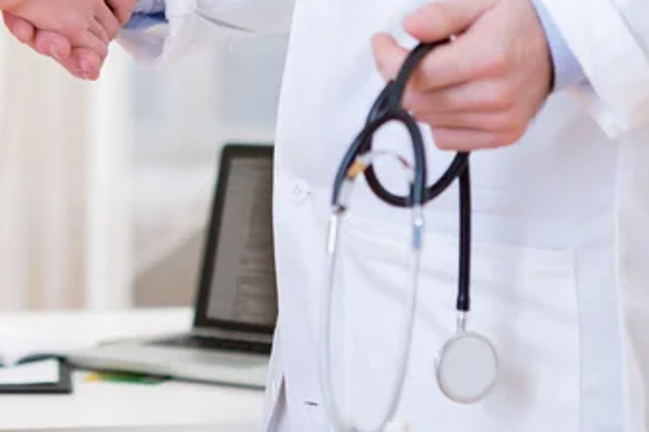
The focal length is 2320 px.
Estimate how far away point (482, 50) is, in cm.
150.9
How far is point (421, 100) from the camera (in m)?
1.536
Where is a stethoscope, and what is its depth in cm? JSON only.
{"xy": [463, 346], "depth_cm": 160.5}
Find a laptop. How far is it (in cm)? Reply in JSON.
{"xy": [219, 290], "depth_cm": 220.4}
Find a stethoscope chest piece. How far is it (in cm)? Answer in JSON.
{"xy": [467, 367], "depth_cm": 161.0}
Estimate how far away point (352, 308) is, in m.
1.720
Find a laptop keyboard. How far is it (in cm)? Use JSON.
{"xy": [217, 344], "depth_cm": 217.3}
